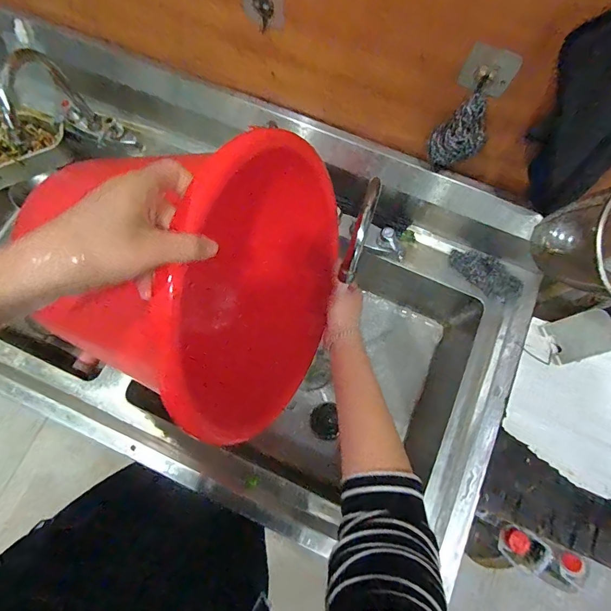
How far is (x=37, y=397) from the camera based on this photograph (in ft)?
1.937

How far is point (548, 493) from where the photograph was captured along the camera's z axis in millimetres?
561

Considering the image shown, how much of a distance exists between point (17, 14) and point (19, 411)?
1.123m

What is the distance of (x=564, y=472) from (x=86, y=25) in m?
1.089

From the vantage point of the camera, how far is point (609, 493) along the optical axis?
55.2cm

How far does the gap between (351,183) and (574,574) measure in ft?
3.667

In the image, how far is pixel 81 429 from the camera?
58.2 centimetres

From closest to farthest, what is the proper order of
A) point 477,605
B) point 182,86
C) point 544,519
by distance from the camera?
1. point 544,519
2. point 182,86
3. point 477,605

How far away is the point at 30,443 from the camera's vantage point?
3.961 feet

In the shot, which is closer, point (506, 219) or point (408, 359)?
point (506, 219)

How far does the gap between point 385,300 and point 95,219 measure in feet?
2.236

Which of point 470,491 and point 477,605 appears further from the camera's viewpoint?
point 477,605

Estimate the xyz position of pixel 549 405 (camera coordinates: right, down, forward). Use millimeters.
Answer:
(386, 159, 592)

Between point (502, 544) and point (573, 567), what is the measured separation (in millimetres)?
232

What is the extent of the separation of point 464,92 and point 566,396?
47.9 cm

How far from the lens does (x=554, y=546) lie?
0.974 m

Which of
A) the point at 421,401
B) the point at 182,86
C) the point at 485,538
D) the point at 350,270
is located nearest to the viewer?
the point at 350,270

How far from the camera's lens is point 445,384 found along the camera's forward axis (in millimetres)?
677

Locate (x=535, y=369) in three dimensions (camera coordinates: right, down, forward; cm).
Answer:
(37.3, 10.3, 60.6)

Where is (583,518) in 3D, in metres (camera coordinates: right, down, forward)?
(0.407, 0.313, 0.549)

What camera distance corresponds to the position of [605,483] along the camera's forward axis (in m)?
0.556

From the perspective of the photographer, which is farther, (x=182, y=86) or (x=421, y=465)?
(x=182, y=86)

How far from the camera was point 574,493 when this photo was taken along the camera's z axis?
21.95 inches
